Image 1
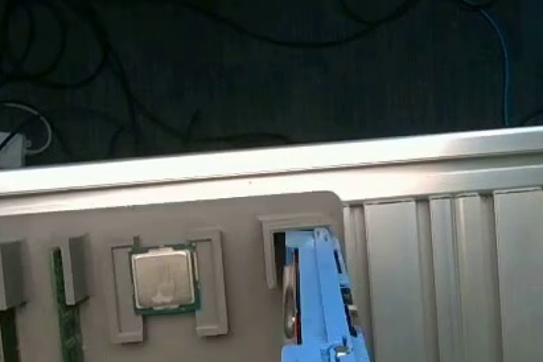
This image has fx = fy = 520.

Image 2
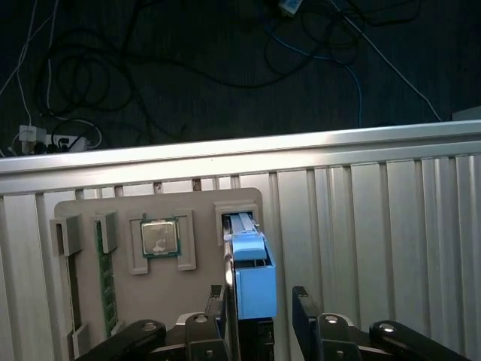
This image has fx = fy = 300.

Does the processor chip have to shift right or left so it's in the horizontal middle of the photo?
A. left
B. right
B.

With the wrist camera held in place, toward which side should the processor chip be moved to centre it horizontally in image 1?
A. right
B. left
A.

